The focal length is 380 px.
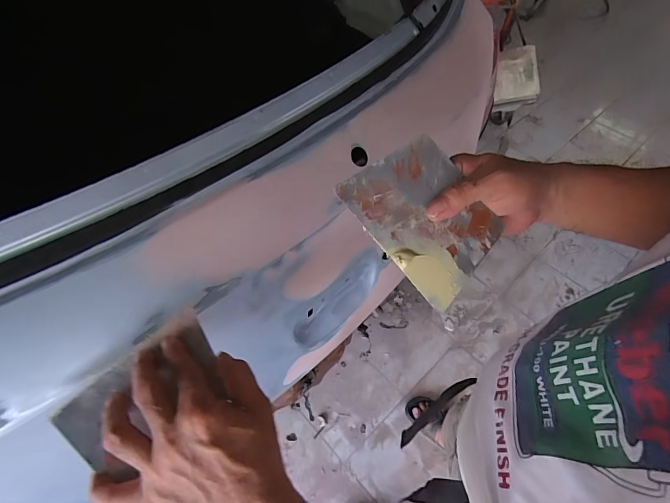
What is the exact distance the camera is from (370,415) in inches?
50.94

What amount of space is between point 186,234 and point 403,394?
1132mm

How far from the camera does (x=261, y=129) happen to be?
45.2 centimetres

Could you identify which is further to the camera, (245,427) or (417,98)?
(417,98)

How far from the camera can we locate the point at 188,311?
1.242 ft

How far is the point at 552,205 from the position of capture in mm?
361

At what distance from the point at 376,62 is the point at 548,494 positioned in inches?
20.82

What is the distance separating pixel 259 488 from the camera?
27.7cm

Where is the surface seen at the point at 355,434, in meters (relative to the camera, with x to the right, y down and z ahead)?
(0.067, 0.597, 1.252)

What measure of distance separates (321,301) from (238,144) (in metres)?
0.253

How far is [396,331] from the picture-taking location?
4.802 feet

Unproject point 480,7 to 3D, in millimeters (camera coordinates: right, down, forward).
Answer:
(273, -459, 722)

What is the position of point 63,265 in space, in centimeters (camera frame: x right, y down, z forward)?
(-25.5, 1.3, 36.1)

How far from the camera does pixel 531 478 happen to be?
28.1 centimetres

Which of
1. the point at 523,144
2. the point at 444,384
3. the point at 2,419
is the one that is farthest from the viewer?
the point at 523,144

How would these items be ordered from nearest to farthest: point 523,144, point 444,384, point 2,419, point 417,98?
1. point 2,419
2. point 417,98
3. point 444,384
4. point 523,144

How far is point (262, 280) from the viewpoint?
1.476 feet

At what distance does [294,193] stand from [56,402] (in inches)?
12.30

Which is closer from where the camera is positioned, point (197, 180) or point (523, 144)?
point (197, 180)

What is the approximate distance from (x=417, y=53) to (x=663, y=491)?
0.599 metres

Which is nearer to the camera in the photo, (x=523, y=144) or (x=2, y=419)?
(x=2, y=419)

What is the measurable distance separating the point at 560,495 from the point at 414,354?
1190 mm

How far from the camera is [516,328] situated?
4.857 feet
